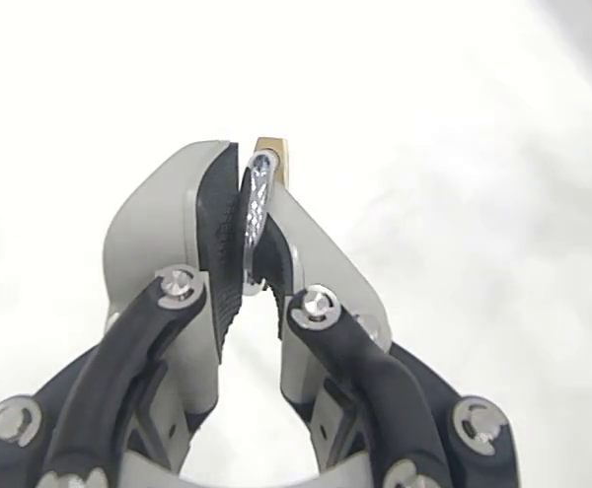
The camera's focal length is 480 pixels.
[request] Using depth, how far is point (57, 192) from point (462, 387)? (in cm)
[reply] 30.3 cm.
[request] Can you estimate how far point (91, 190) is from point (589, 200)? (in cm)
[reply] 49.2 cm.
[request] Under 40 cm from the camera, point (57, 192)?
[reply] Yes.
